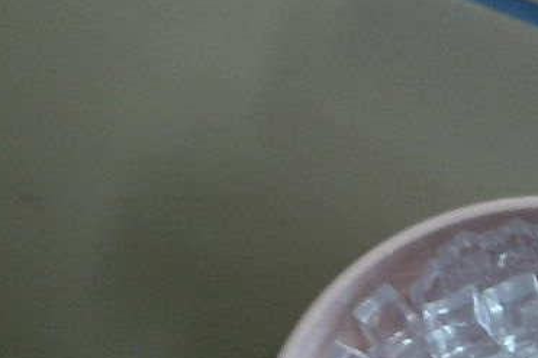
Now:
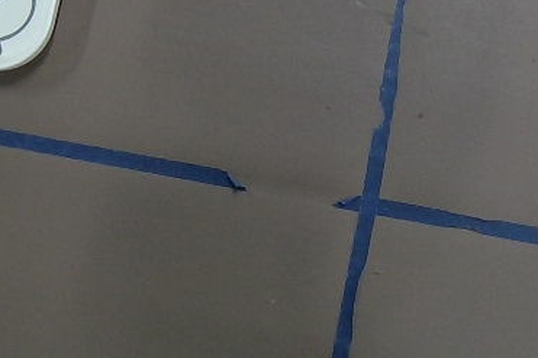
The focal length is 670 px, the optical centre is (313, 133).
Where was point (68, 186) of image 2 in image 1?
out of view
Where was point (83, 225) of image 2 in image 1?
out of view
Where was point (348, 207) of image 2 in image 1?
out of view
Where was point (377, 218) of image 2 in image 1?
out of view
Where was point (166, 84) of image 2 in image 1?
out of view
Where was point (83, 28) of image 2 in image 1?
out of view
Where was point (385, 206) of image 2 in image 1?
out of view
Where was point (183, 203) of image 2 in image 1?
out of view
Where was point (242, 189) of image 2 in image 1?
out of view
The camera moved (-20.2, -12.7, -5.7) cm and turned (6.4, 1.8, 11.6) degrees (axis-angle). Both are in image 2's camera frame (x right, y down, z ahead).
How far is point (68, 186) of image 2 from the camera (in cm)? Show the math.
Match in image 1: out of view, so can't triangulate
Depth by eye ≈ 40.1 cm
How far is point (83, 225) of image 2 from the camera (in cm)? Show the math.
Match in image 1: out of view, so can't triangulate
Depth by eye ≈ 39.8 cm
